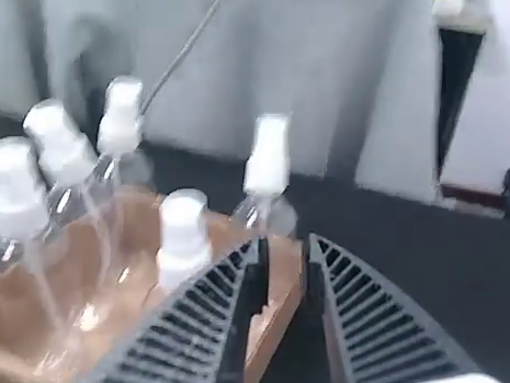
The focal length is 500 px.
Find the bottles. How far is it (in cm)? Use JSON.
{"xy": [184, 223], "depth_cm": 20.8}
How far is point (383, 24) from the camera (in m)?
0.57
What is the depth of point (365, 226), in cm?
42.6
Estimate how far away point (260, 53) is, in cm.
60.4
